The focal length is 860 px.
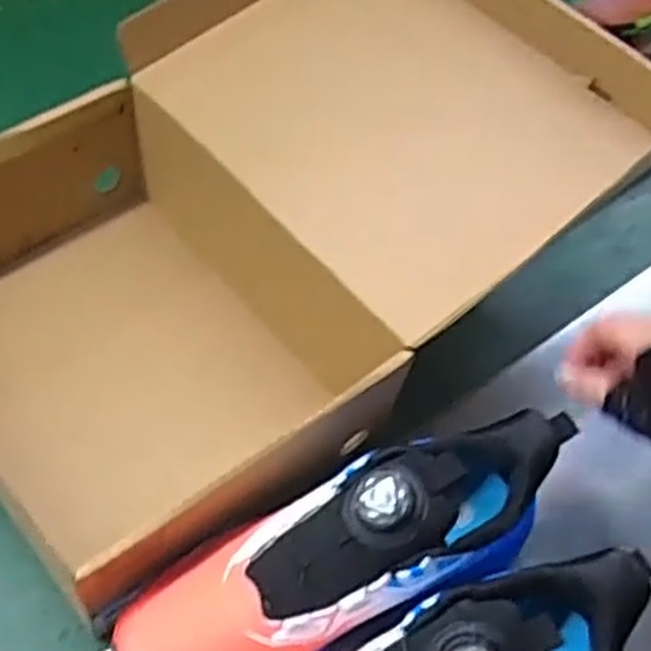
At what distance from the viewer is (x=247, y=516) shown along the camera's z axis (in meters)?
0.518

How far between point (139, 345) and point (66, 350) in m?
0.058

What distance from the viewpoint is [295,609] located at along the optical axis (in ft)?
1.453

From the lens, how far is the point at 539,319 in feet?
2.277

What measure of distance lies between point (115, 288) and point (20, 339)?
85mm

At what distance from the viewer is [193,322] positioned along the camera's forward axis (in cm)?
69.7

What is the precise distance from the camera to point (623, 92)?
0.635 m

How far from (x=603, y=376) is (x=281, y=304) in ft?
0.716

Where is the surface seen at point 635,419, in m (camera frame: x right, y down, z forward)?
(0.173, 0.055, 0.499)

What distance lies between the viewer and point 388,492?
43.4 cm

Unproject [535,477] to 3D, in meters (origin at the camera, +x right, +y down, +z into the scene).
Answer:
(0.113, 0.084, 0.474)

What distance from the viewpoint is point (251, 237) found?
60.1 centimetres

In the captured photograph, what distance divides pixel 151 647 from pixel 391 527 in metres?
0.144

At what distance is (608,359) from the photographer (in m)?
0.546

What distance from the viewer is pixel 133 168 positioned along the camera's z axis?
28.44 inches

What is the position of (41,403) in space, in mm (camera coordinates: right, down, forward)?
(-224, 62, 652)
